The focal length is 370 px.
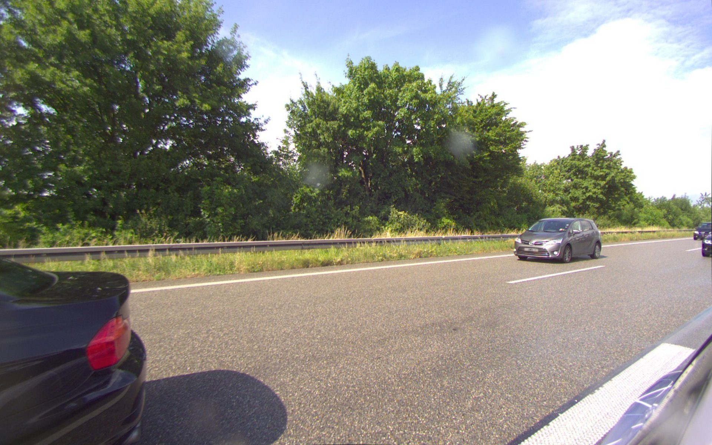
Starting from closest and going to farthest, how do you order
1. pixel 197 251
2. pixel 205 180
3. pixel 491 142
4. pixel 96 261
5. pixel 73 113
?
pixel 96 261 → pixel 197 251 → pixel 73 113 → pixel 205 180 → pixel 491 142

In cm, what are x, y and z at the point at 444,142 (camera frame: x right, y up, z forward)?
(581, 456, 2295)

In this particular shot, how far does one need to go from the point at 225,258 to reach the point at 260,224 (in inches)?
155

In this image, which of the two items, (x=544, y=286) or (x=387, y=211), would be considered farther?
(x=387, y=211)

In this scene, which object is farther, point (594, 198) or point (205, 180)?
point (594, 198)

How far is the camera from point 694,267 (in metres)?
11.8

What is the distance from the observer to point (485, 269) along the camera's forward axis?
10.7 meters

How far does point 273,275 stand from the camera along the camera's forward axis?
930cm

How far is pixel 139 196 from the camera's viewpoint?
42.7 feet

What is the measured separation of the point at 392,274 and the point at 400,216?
10066mm

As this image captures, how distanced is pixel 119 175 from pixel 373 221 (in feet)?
33.6

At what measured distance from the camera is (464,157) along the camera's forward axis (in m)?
19.8

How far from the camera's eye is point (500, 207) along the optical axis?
25.6 m

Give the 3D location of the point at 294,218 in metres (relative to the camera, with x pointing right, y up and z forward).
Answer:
(-2.33, -0.01, 15.08)

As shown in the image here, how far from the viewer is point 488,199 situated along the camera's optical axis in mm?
23596

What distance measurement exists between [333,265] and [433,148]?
9.80m

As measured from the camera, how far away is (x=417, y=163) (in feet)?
69.7

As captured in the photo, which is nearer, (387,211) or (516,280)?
(516,280)

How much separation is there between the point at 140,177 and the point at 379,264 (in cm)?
862

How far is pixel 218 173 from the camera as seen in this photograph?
569 inches

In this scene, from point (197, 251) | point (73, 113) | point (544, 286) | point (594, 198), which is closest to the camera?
point (544, 286)

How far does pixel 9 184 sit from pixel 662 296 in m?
16.4

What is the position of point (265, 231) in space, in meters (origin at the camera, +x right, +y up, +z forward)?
(-3.30, -0.50, 14.14)
